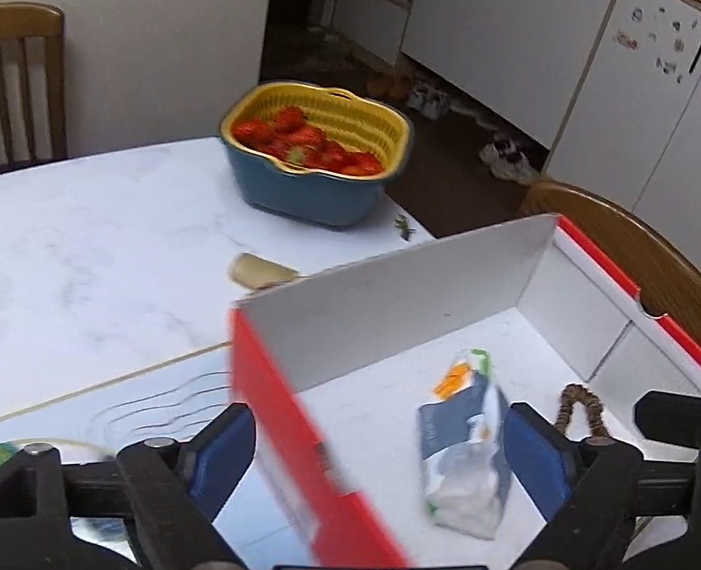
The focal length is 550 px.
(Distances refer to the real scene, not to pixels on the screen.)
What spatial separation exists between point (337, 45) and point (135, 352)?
2.799m

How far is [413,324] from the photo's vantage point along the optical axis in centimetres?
41.2

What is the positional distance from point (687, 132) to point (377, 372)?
5.522ft

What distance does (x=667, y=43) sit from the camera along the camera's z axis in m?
1.501

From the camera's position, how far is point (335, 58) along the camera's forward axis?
109.87 inches

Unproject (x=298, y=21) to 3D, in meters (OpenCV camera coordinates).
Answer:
(-0.320, -1.531, 2.960)

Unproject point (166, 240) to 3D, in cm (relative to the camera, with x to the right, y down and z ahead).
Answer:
(-16.6, -3.9, 47.6)

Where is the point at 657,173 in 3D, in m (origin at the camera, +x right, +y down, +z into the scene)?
(1.070, -0.391, 1.692)

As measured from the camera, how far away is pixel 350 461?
13.92 inches

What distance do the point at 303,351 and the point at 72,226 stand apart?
0.890 ft

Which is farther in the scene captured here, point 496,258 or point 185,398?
point 496,258

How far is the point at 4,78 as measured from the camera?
91.8cm

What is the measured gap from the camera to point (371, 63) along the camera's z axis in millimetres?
2772

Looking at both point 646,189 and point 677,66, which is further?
point 646,189

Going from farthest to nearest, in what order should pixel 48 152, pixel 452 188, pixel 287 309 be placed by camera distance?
pixel 452 188 → pixel 48 152 → pixel 287 309

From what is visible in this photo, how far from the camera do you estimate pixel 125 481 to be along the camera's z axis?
85 mm

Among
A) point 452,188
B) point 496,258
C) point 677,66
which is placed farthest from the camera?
point 452,188

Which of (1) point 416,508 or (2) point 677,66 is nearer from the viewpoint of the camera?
(1) point 416,508

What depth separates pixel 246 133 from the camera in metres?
0.485

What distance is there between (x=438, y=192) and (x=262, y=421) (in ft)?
6.020

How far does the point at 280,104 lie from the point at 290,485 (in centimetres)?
41.7

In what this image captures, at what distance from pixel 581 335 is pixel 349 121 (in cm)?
33.1

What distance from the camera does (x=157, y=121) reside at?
127.7 cm
